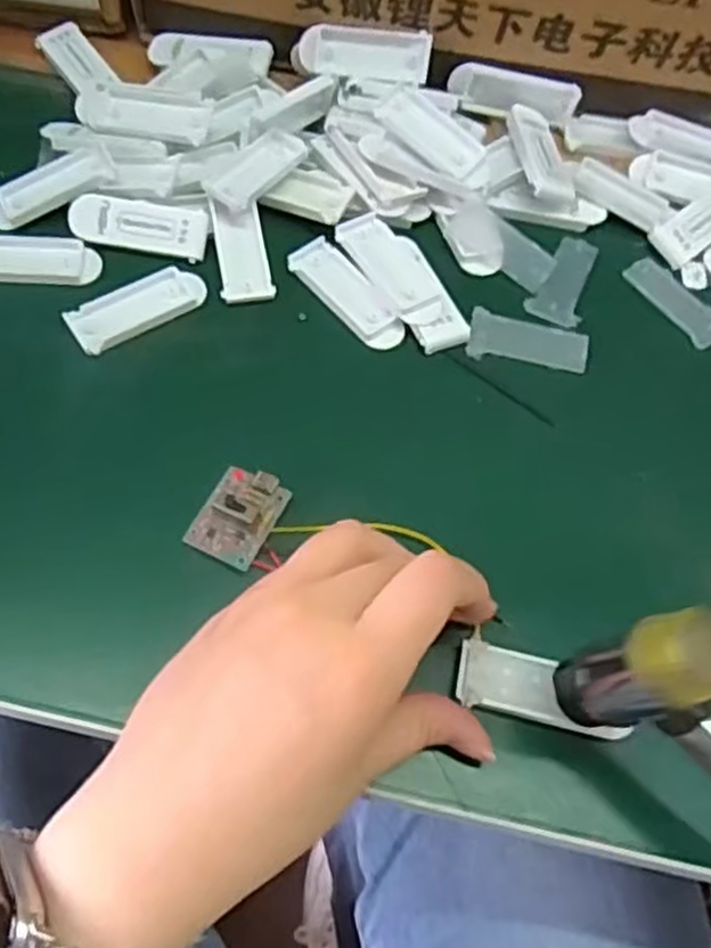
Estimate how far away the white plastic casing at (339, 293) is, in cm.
34.4
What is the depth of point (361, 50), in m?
0.372
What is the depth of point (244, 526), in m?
0.287
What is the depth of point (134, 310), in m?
0.333
